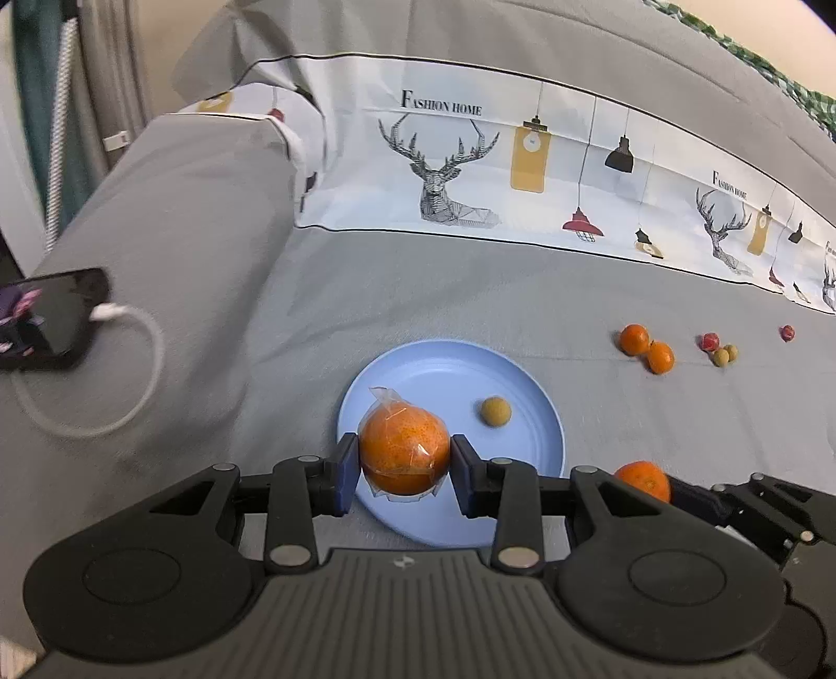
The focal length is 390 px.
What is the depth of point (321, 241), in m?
0.50
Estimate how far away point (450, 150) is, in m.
0.56
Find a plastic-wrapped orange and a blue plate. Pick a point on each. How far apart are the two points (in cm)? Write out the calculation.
Plastic-wrapped orange: pixel (405, 444), depth ~ 13.1 cm
Blue plate: pixel (442, 375), depth ~ 37.4 cm
Difference in the image plane ~ 3.6 cm
Depth difference = 37.4 - 13.1 = 24.3 cm
Total distance = sqrt(difference in the image plane**2 + depth difference**2) = sqrt(3.6**2 + 24.3**2) = 24.6 cm
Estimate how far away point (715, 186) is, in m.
0.55
